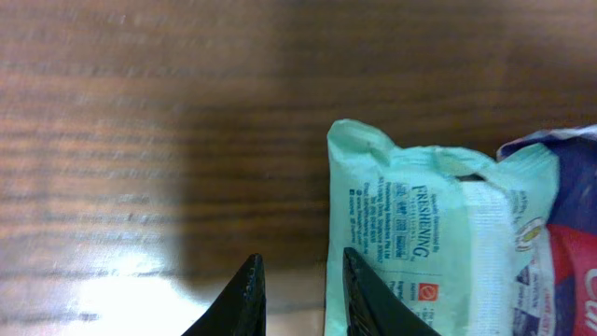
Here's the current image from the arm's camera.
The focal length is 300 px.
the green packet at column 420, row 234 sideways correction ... 3.6 centimeters right
